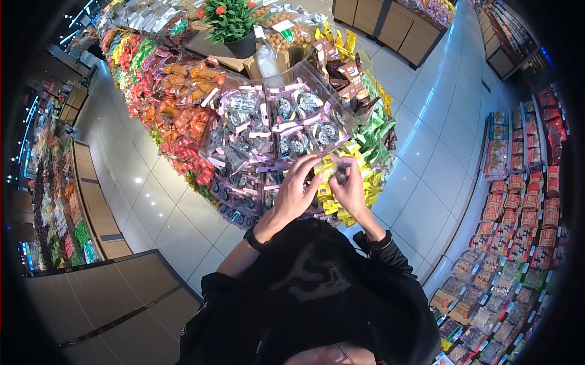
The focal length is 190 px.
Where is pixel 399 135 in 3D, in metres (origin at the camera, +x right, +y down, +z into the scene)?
(2.792, -1.190, 4.082)

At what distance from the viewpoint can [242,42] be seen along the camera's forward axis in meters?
0.358

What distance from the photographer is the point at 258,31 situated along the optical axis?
383 mm

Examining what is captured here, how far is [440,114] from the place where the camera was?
167.8 cm

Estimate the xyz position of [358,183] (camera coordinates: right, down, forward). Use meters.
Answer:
(0.156, 0.003, 0.406)

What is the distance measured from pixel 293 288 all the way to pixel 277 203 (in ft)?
0.591

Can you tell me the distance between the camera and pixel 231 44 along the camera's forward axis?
1.199ft

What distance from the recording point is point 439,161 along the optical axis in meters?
1.815

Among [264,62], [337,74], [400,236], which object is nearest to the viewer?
[264,62]

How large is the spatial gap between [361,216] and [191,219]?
6.202 feet

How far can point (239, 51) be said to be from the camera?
0.389 m

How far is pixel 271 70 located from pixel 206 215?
168.9cm

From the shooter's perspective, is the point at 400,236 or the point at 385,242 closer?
the point at 385,242

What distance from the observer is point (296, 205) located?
377 mm

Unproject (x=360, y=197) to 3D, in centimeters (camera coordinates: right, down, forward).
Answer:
(16.2, 3.6, 41.0)

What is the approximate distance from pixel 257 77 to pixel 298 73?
0.407 ft

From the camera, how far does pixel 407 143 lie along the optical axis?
14.224ft

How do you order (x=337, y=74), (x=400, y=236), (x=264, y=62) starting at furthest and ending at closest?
(x=400, y=236)
(x=337, y=74)
(x=264, y=62)

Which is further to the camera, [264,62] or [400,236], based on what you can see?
[400,236]

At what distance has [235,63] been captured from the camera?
0.448 m

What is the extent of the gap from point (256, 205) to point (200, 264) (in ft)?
4.831

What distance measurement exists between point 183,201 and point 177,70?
168.0cm
